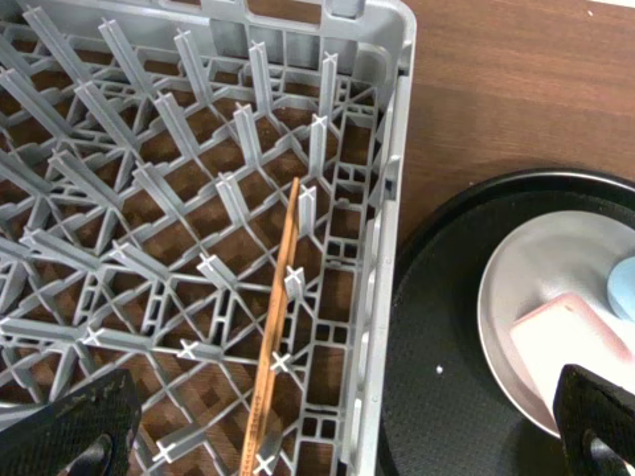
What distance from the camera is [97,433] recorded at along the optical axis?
84mm

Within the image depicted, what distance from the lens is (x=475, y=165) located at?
15.39 inches

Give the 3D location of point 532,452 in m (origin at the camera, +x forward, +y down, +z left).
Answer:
(0.314, 0.165, -0.165)

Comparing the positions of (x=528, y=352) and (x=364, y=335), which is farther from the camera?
(x=528, y=352)

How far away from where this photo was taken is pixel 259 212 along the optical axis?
359 mm

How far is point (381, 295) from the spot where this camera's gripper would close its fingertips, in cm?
16.0

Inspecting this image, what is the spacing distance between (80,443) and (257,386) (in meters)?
0.232

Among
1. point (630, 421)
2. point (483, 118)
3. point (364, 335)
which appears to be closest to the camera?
point (630, 421)

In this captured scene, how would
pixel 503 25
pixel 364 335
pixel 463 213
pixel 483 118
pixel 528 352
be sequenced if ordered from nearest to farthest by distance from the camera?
1. pixel 364 335
2. pixel 528 352
3. pixel 463 213
4. pixel 483 118
5. pixel 503 25

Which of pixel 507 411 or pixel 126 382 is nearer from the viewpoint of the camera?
pixel 126 382

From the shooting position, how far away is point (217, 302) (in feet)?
1.089

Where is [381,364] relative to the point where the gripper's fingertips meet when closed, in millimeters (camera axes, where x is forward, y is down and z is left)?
(144, 37, -30)

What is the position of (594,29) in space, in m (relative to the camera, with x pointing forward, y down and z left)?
(0.446, -0.229, -0.305)

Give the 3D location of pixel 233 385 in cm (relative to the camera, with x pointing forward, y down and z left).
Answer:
(32.0, 10.8, 6.1)

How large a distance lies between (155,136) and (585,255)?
1.274ft

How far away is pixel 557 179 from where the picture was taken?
0.368 m

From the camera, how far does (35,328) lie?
32.1cm

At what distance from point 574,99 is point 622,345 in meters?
0.261

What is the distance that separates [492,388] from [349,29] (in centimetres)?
30.9

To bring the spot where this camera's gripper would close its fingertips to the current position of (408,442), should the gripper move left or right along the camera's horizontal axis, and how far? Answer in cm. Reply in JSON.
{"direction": "right", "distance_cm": 6.2}

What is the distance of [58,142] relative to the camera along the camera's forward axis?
1.208ft

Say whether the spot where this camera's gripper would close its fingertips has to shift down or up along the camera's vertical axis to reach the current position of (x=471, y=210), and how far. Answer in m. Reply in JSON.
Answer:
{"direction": "up", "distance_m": 0.058}

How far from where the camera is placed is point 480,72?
425 millimetres

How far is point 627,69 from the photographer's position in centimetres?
43.2

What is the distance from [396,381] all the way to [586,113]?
1.084ft

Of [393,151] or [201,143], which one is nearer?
[393,151]

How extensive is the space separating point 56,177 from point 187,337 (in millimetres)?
172
